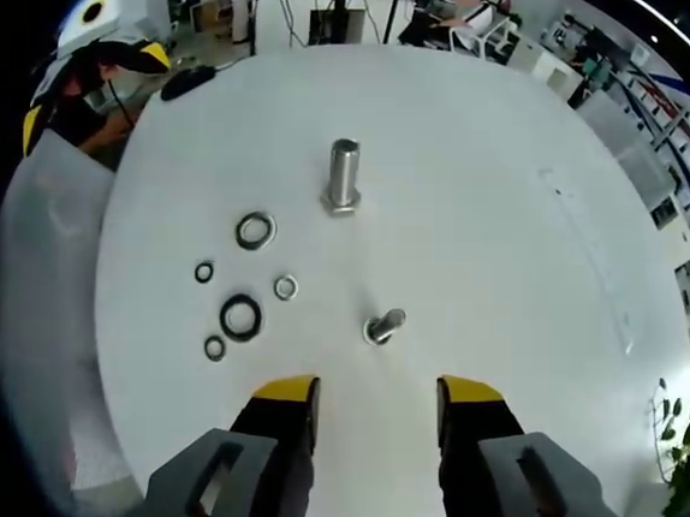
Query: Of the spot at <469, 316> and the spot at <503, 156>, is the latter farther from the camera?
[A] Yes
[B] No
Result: A
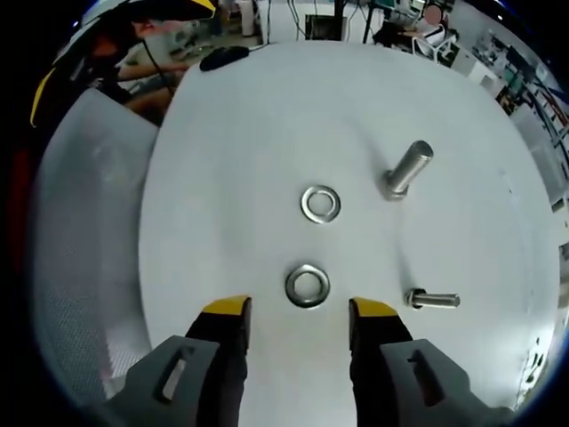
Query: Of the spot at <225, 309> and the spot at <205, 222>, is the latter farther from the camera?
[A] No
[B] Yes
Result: B
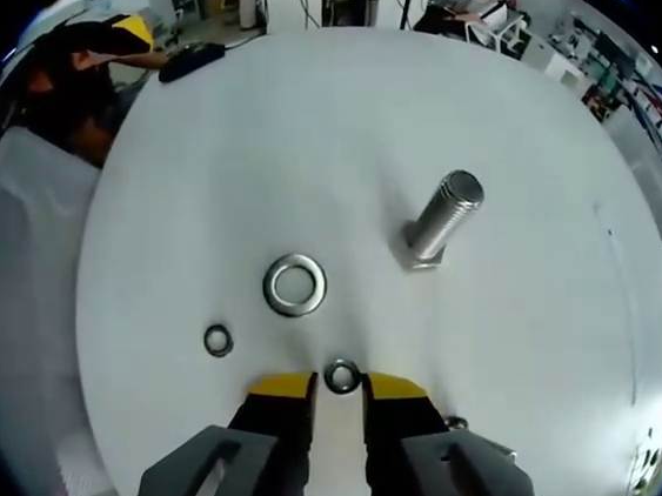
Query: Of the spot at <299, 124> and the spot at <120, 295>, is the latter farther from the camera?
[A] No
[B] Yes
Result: A
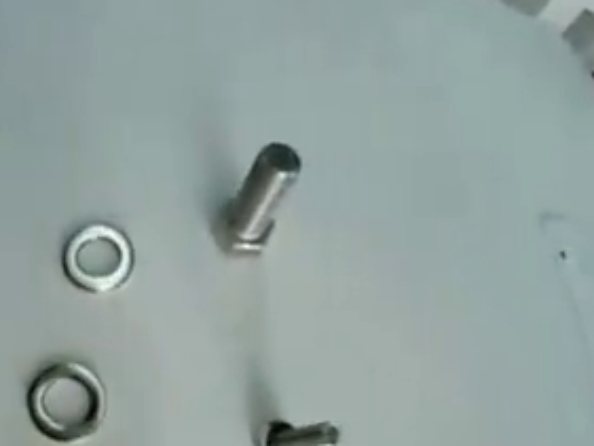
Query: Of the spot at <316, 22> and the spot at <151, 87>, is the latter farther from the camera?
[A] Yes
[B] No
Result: B
